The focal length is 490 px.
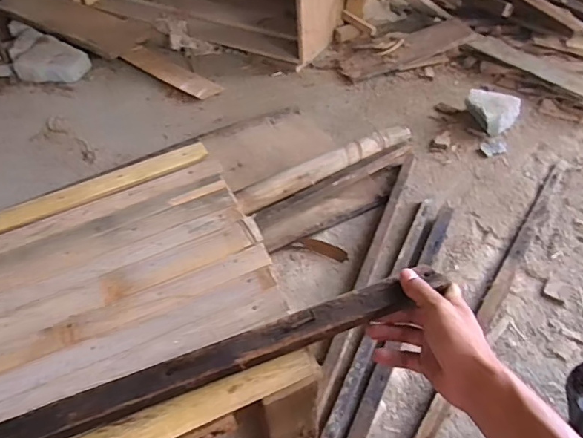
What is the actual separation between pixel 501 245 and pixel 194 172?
0.72 meters

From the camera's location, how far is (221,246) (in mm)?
564

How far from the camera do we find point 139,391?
433 mm

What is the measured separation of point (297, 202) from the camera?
1.09 metres

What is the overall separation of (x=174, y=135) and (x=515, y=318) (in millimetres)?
963

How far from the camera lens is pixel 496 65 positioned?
143.3 centimetres

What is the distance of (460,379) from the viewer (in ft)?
1.36

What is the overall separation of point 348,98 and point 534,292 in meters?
0.74

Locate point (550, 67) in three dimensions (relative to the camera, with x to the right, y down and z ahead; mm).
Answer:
(730, -425, 1372)

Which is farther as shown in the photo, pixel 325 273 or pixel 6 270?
pixel 325 273

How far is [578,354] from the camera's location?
917 mm

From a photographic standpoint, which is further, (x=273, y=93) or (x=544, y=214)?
(x=273, y=93)

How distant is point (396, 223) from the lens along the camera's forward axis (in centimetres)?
108.6

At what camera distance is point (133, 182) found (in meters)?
0.64

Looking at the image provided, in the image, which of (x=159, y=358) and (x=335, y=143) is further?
(x=335, y=143)

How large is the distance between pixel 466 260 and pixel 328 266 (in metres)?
0.29

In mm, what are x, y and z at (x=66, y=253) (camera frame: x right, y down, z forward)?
(-259, 40, 565)

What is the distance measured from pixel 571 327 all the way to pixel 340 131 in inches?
28.18

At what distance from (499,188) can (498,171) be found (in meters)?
0.05

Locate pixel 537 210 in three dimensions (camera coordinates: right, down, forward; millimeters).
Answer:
(555, -19, 1101)

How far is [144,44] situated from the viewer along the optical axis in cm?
167.2

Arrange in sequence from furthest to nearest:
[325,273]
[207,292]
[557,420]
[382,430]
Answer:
1. [325,273]
2. [382,430]
3. [207,292]
4. [557,420]

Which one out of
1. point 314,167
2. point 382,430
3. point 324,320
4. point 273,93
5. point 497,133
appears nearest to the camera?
point 324,320
